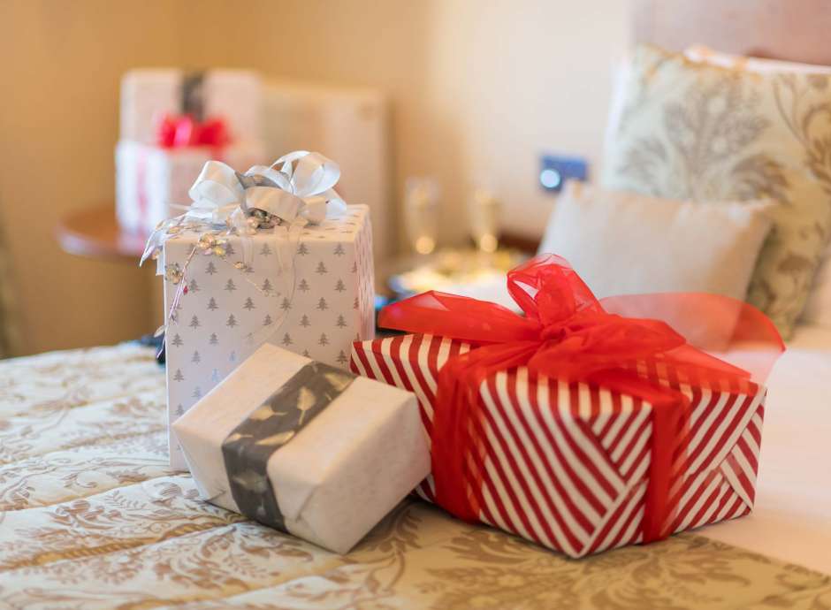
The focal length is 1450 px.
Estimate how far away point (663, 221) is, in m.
1.680
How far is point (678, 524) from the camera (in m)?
1.211
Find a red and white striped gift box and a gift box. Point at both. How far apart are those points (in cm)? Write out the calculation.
Red and white striped gift box: at (582, 448), depth ≈ 113.4 cm
Gift box: at (575, 411), depth ≈ 113.1 cm
Offset in the image plane ≈ 3.0 cm
Depth offset = 113.4 - 113.1 = 0.3 cm
Total distance = √(offset in the image plane² + depth offset²) = √(3.0² + 0.3²) = 3.0 cm
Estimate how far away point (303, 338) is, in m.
1.293
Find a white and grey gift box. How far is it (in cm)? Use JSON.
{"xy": [267, 304], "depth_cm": 128.4}
